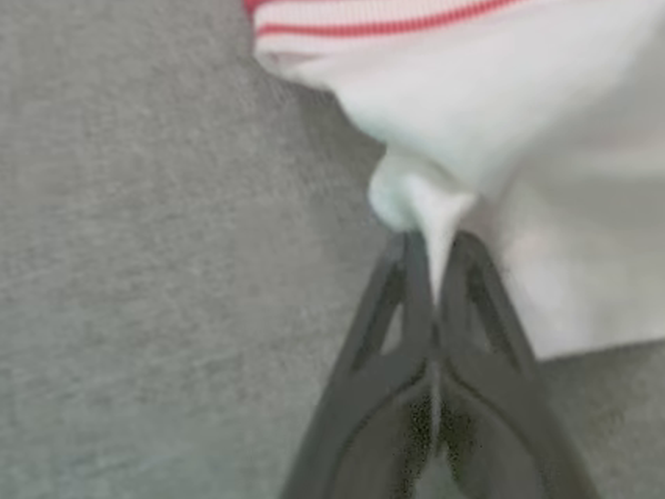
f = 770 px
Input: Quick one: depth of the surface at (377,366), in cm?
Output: 7.8 centimetres, roughly.
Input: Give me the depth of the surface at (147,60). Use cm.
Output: Depth: 14.8 centimetres.
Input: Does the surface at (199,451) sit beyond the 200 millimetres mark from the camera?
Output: no
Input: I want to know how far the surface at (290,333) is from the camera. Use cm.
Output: Depth: 11.0 centimetres.
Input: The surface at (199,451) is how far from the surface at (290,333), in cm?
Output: ~1.9 centimetres
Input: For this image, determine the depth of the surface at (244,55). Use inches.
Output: I'd say 5.8 inches.
